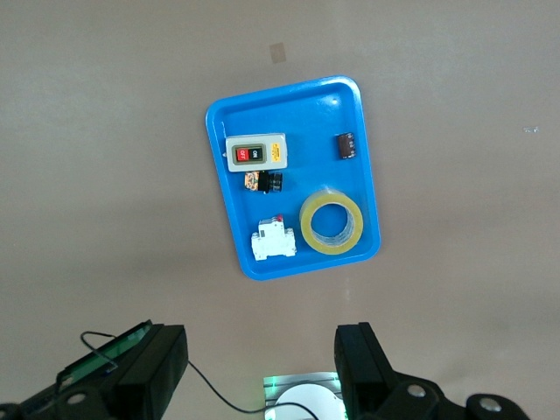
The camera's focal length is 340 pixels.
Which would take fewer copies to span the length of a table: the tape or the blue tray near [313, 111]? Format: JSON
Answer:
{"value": "the blue tray"}
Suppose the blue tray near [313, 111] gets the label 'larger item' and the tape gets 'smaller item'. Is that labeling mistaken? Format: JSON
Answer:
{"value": "no"}
